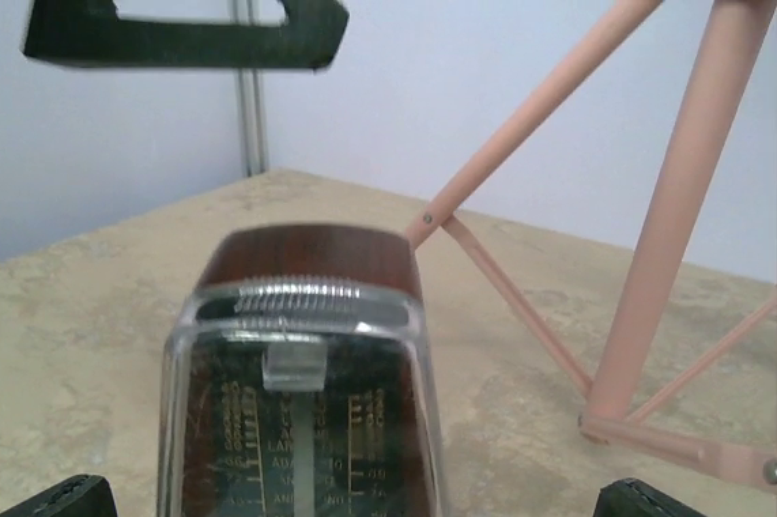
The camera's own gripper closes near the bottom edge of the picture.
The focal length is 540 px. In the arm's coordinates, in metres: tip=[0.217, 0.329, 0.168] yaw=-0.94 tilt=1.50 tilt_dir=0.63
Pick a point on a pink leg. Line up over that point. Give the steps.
Pink leg: pixel (738, 23)
Spot straight below the gripper: (353, 508)
Error right in the picture ≈ 0.129 m
Error up in the picture ≈ 0.141 m
Picture right, in the arm's axes = (cos(yaw), sin(yaw)) = (cos(-0.94), sin(-0.94)) = (0.590, -0.808)
Picture up, in the arm's axes = (-sin(yaw), cos(yaw)) = (0.808, 0.590)
Move = error right · picture right + error up · picture up = 0.129 · (0.590, -0.808) + 0.141 · (0.808, 0.590) = (0.190, -0.021) m
New position = tip + move = (0.217, 0.329) + (0.190, -0.021) = (0.407, 0.308) m
Length of the move = √(0.190² + (-0.021)²) = 0.191 m
Lined up before moving (within 0.02 m)? 0.191 ≥ 0.02, so no
